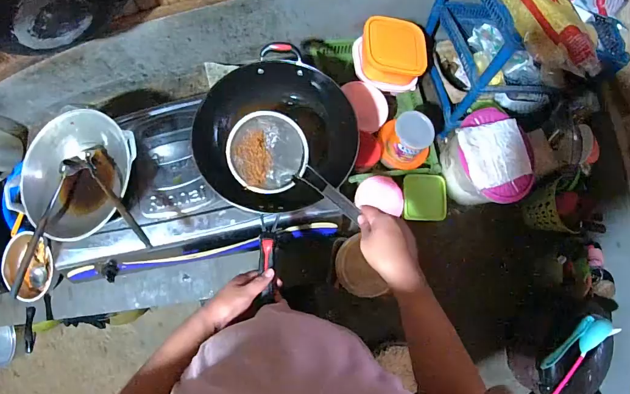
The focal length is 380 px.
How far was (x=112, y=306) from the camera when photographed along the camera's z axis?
2.747ft

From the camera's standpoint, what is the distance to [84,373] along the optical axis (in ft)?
4.499

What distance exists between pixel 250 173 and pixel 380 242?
0.952ft

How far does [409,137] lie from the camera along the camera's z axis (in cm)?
77.8

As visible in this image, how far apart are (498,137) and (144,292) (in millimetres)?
925

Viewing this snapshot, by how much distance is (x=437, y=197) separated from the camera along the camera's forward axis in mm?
876

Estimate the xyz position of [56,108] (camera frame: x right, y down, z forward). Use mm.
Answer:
(-716, -293, 867)

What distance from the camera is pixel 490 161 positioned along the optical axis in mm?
747

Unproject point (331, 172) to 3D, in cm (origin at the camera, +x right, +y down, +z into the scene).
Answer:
(3.1, -4.7, 70.1)

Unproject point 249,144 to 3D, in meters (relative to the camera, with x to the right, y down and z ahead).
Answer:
(-0.122, -0.102, 0.705)

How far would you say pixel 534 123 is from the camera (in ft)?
3.096

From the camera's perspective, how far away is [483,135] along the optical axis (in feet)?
2.489

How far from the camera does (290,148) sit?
2.294 feet

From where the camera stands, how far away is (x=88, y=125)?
710 mm

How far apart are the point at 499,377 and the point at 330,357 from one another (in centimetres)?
76.1
